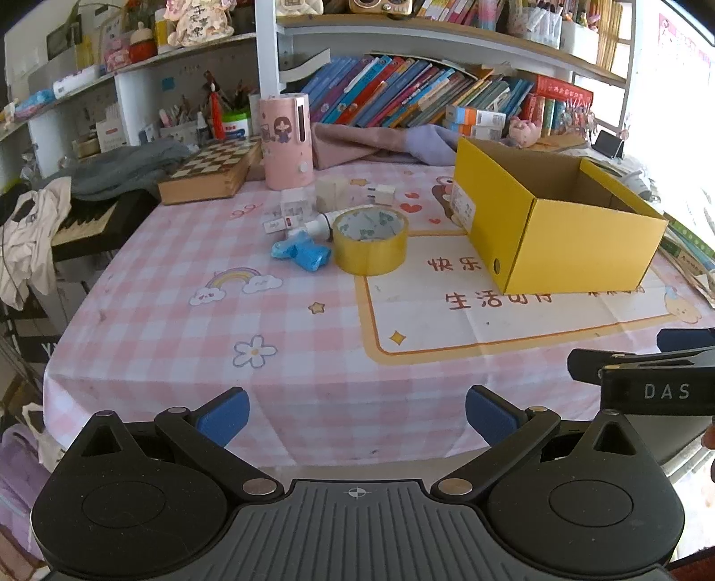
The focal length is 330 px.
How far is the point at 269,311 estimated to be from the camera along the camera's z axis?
32.1 centimetres

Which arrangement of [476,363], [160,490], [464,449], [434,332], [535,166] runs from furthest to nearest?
[535,166] → [464,449] → [434,332] → [476,363] → [160,490]

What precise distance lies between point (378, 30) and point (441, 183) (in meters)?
0.443

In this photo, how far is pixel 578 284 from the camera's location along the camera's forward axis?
332mm

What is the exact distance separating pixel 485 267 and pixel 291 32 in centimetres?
72.9

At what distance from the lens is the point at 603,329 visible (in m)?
0.303

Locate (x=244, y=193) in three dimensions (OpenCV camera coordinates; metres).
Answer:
(-0.200, -0.201, 0.534)

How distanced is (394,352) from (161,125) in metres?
0.949

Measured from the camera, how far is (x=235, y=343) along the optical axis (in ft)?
0.952

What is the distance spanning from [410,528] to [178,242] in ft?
1.575

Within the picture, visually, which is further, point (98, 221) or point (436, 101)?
point (436, 101)

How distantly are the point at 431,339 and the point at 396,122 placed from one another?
651mm

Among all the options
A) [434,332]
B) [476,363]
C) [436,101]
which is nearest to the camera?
[476,363]

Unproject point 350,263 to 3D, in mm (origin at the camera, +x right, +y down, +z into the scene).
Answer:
(-10, -48, 359)

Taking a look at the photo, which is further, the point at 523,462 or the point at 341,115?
the point at 341,115

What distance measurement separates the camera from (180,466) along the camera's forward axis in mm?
61

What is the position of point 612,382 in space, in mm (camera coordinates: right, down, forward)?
(113, 33, 115)

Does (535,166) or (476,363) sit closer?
(476,363)

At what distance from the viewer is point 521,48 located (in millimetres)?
581

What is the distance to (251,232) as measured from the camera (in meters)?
0.433

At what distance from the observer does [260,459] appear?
13.77 inches

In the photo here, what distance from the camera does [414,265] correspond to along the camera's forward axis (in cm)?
37.7

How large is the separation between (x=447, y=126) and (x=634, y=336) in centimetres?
63.4
